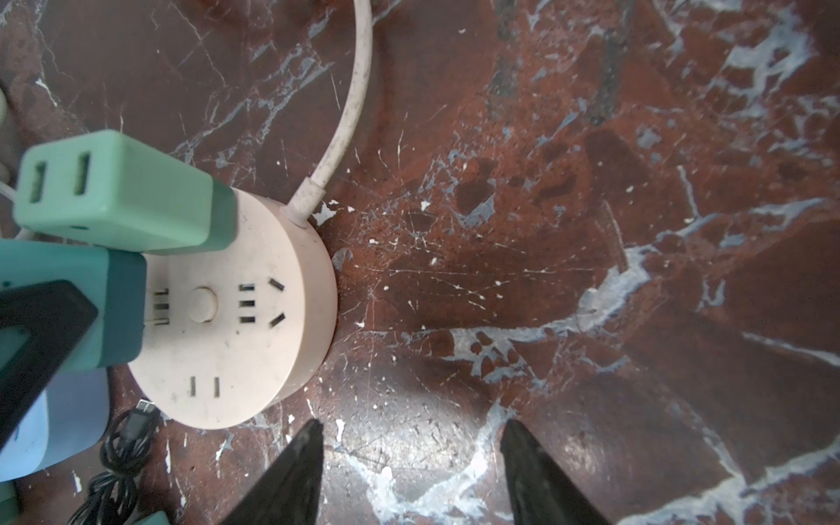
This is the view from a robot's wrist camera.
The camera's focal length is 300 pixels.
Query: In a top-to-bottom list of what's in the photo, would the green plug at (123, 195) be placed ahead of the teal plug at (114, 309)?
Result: Yes
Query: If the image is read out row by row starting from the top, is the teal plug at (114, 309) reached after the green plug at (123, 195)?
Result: Yes
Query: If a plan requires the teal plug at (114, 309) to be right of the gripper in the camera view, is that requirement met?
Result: No
